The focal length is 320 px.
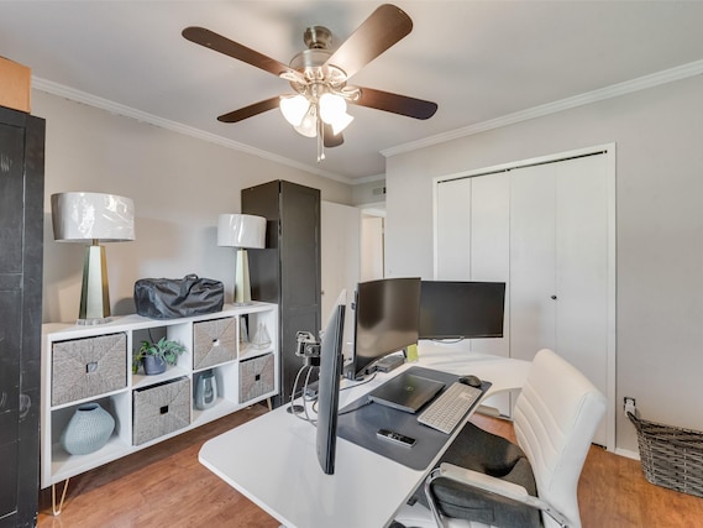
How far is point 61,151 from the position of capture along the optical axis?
1.99 m

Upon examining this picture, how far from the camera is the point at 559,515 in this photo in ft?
3.13

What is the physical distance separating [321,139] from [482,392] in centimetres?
147

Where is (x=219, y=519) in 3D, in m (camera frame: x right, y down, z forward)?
(-0.69, 1.32, 1.61)

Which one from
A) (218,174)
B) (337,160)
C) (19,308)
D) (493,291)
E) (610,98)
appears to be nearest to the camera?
(19,308)

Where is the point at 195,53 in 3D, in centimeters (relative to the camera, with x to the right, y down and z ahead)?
(-87, -116, 171)

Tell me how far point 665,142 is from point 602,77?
0.58 meters

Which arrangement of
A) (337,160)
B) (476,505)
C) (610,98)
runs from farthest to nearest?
(337,160), (610,98), (476,505)

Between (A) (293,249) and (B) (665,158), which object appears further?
(A) (293,249)

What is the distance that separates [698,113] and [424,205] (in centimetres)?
181

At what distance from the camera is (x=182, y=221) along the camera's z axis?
2646mm

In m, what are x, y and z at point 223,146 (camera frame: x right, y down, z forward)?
(-1.22, -1.11, 2.95)

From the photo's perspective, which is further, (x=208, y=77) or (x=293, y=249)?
(x=293, y=249)

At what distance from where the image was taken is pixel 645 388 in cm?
216

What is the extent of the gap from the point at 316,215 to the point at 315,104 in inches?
65.1

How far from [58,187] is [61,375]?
1217 mm

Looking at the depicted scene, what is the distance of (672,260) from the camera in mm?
2084

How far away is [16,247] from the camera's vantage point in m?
1.35

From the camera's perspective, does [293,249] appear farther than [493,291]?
Yes

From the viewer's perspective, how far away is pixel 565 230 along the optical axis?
244 centimetres

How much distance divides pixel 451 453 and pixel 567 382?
59 cm

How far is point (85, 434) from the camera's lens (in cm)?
171

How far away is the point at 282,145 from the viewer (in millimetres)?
3106
